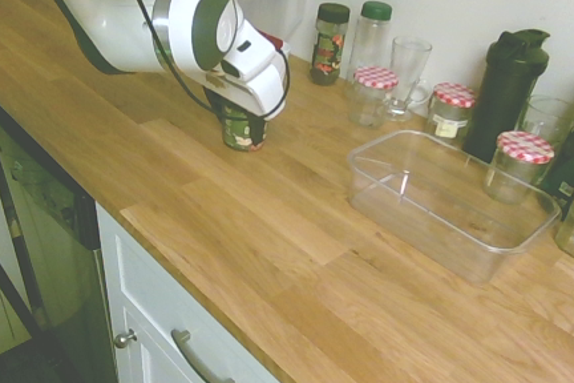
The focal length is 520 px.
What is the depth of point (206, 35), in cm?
57.6
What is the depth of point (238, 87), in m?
0.75
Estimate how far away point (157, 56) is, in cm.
59.3
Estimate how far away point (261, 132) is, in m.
0.84
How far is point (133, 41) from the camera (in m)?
0.59
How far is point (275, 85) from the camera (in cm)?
72.1
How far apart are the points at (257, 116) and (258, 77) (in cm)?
10.2
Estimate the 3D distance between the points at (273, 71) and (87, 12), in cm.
25.2
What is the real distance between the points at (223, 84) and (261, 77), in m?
0.09
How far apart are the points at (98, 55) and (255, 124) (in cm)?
27.3
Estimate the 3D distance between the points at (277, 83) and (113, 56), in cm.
22.3
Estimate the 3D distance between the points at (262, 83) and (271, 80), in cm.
1.6
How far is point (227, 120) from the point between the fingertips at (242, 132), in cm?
3.4
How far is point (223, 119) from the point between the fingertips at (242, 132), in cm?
3.9
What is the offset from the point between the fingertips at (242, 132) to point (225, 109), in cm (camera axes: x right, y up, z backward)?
-2.8, 3.6, 1.1
